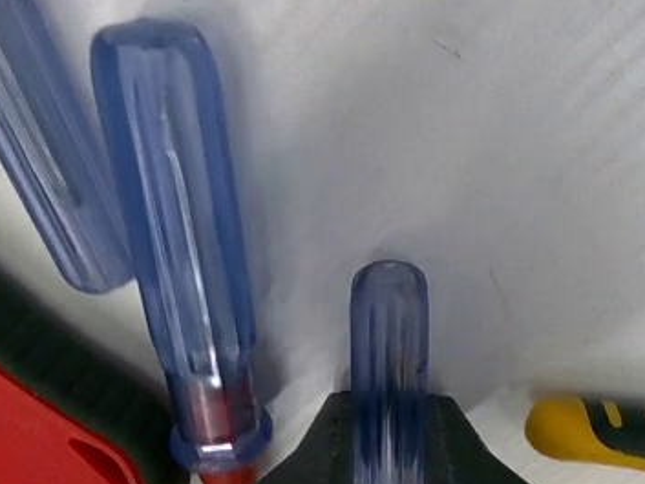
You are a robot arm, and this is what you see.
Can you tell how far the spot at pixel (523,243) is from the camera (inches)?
5.0in
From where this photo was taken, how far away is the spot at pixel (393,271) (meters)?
0.130m
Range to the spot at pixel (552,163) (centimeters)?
12.1cm
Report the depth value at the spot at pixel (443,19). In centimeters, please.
11.5cm
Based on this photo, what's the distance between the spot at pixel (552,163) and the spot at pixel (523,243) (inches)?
0.6in
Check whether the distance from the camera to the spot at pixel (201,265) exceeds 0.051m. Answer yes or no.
yes
